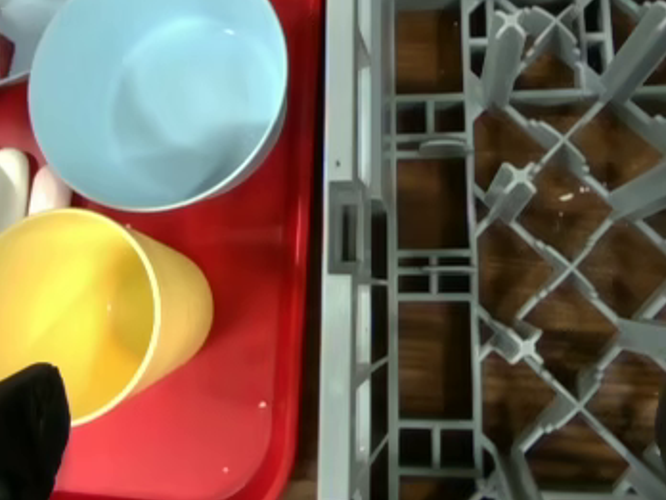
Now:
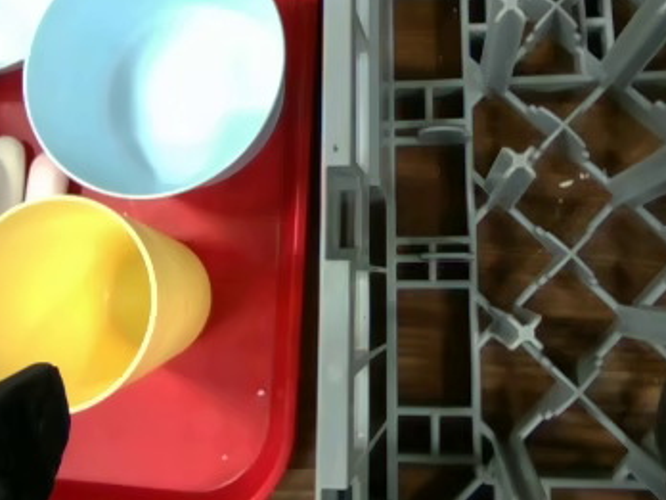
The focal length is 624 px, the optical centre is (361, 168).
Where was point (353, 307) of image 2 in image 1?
[354, 320]
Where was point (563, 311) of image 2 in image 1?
[563, 324]
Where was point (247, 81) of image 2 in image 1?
[250, 94]
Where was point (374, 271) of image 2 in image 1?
[375, 283]
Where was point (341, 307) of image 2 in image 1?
[343, 320]
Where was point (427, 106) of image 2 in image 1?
[428, 120]
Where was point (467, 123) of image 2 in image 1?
[468, 137]
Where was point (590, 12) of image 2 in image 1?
[589, 27]
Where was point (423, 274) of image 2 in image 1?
[425, 287]
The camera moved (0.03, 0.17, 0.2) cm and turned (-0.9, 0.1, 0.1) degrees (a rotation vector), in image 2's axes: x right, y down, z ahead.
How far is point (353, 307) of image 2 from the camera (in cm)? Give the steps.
In image 1: (354, 320)
Lens distortion: small
Without the rotation = (354, 320) rotated by (0.9, -0.1, -0.1) degrees = (353, 310)
Shift in y = 310 − 307 = 3 px, too small to triangulate
Estimated depth ≈ 19.5 cm
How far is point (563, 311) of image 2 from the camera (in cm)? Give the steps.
In image 1: (563, 324)
Lens distortion: small
Without the rotation = (563, 324) rotated by (0.9, -0.1, -0.1) degrees = (561, 313)
Shift in x = 561 − 563 = -2 px, too small to triangulate
Estimated depth ≈ 26.7 cm
